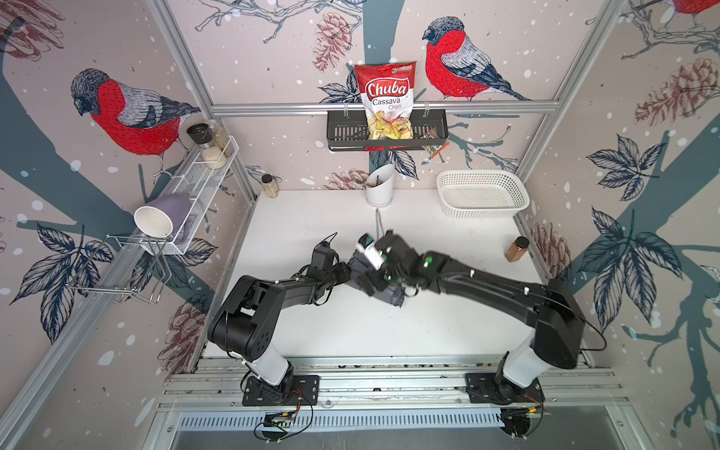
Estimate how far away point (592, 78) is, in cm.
84.4
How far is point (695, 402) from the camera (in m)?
0.579
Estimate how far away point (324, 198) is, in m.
1.245
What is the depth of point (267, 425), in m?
0.717
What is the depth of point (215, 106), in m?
0.944
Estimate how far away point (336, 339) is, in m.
0.853
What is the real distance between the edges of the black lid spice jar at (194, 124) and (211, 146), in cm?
8.0
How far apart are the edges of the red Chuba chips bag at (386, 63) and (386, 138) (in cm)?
21.4
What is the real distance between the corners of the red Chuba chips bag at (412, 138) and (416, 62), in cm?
22.1
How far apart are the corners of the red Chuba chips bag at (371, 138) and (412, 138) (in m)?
0.137
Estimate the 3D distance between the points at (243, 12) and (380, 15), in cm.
38.5
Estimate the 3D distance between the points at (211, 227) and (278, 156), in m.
0.378
